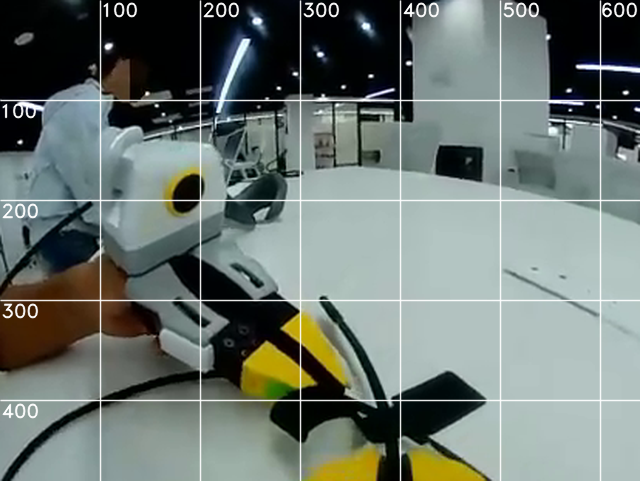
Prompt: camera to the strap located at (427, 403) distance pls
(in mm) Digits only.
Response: 155

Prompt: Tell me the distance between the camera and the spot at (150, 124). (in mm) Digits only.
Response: 6486

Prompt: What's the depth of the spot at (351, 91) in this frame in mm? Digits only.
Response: 6752

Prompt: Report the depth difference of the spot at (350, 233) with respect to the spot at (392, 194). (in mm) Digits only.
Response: -364

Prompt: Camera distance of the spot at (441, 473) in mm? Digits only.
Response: 70

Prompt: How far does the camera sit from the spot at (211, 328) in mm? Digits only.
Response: 165

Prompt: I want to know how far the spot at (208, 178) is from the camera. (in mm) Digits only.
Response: 165

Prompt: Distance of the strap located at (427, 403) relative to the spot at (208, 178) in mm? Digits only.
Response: 171

